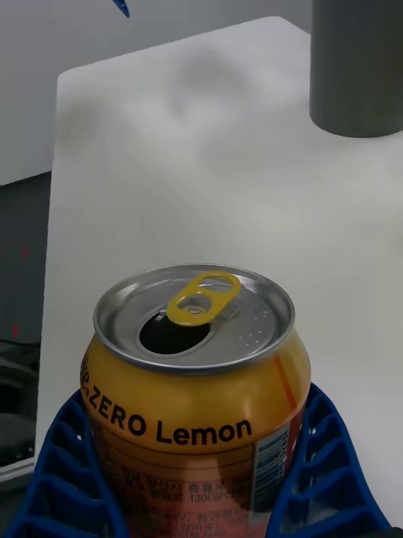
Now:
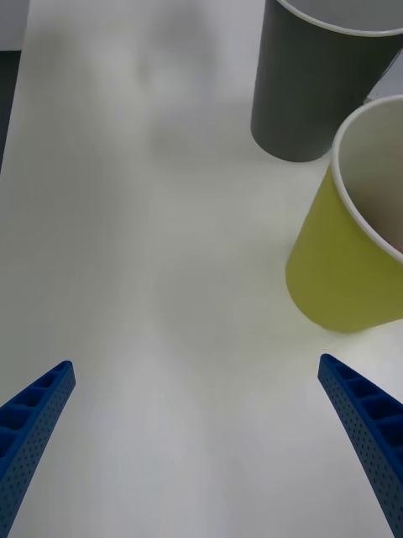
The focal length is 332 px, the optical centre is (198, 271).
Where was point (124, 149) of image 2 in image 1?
[182, 174]
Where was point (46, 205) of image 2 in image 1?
[108, 246]
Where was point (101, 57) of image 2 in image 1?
[133, 111]
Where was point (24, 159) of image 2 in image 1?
[74, 210]
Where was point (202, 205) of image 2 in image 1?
[295, 202]
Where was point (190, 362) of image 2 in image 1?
[374, 397]
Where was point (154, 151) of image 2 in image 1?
[216, 168]
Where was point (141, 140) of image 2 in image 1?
[197, 162]
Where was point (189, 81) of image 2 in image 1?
[228, 105]
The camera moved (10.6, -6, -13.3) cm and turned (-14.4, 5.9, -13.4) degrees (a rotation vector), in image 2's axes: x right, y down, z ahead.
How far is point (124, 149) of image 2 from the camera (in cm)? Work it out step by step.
In image 1: (182, 174)
Lens distortion: small
Without the rotation = (182, 174) rotated by (14.4, -5.9, 13.4) degrees = (180, 68)
Parallax in y = 68 - 149 = -81 px
Pixels from centre = 68 - 271 = -203 px
Depth = (focal length · move down - pixels from centre · move ahead) / parallax = (332 · (-6) - (-203) · (-13.3)) / (-81) = (-1992 - 2699.9) / (-81) = -4691.9 / (-81) = 57.9 cm
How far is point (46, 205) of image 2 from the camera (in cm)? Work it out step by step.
In image 1: (108, 246)
Lens distortion: small
Without the rotation = (108, 246) rotated by (14.4, -5.9, 13.4) degrees = (83, 130)
Parallax in y = 130 - 205 = -75 px
Pixels from centre = 130 - 271 = -141 px
Depth = (focal length · move down - pixels from centre · move ahead) / parallax = (332 · (-6) - (-141) · (-13.3)) / (-75) = (-1992 - 1875.3) / (-75) = -3867.3 / (-75) = 51.6 cm
